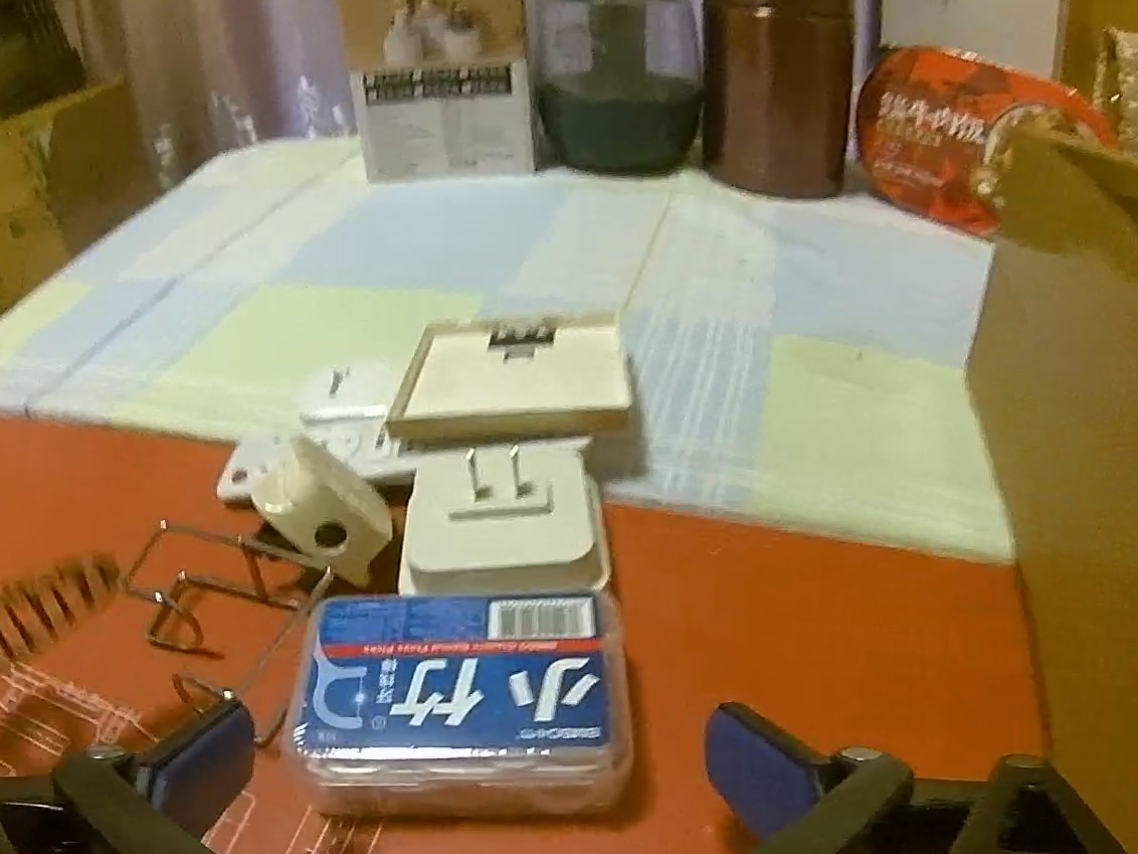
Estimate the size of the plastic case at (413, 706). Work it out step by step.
Real span: about 8.2 cm
Endpoints: (292, 709), (628, 701)
Span in pixels = sqrt((628 - 292)^2 + (709 - 701)^2) = 336 px
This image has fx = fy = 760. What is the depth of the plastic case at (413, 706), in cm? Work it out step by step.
Distance from the camera = focal length * real span / span in pixels = 760 * 8.2 / 336 = 18.5 cm
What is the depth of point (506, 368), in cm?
29.6
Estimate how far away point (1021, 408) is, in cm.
22.2
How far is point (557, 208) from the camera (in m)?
0.464
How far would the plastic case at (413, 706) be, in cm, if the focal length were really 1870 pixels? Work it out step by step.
Distance from the camera = focal length * real span / span in pixels = 1870 * 8.2 / 336 = 45.6 cm
